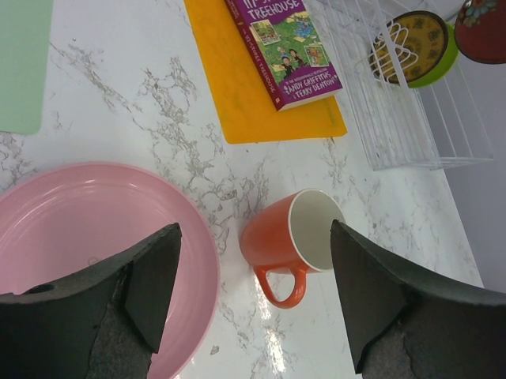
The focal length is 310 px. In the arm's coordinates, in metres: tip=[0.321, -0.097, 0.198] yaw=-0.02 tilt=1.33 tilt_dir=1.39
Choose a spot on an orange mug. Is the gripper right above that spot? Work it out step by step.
Orange mug: pixel (285, 240)
Going straight down, the gripper lands at: (148, 275)
Offset right in the picture ≈ 0.094 m
Offset up in the picture ≈ 0.028 m
Picture right, in the arm's axes = (cos(yaw), sin(yaw)) = (cos(-0.02), sin(-0.02)) = (1.000, -0.020)
Picture up, in the arm's axes = (-sin(yaw), cos(yaw)) = (0.020, 1.000)
Move = offset right * picture right + offset up * picture up = 0.094 * (1.000, -0.020) + 0.028 * (0.020, 1.000) = (0.095, 0.026) m
New position = tip + move = (0.321, -0.097) + (0.095, 0.026) = (0.416, -0.071) m
Length of the move = sqrt(0.095^2 + 0.026^2) = 0.098 m
Lined up (within 0.02 m)? 0.098 >= 0.02, so no
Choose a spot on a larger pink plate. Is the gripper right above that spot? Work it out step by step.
Larger pink plate: pixel (76, 215)
Going straight down, the gripper lands at: (148, 275)
Offset right in the picture ≈ -0.071 m
Offset up in the picture ≈ 0.046 m
Picture right, in the arm's axes = (cos(yaw), sin(yaw)) = (cos(-0.02), sin(-0.02)) = (1.000, -0.020)
Picture up, in the arm's axes = (-sin(yaw), cos(yaw)) = (0.020, 1.000)
Move = offset right * picture right + offset up * picture up = -0.071 * (1.000, -0.020) + 0.046 * (0.020, 1.000) = (-0.070, 0.047) m
New position = tip + move = (0.321, -0.097) + (-0.070, 0.047) = (0.251, -0.050) m
Length of the move = sqrt((-0.070)^2 + 0.047^2) = 0.084 m
Lined up (within 0.02 m)? 0.084 >= 0.02, so no
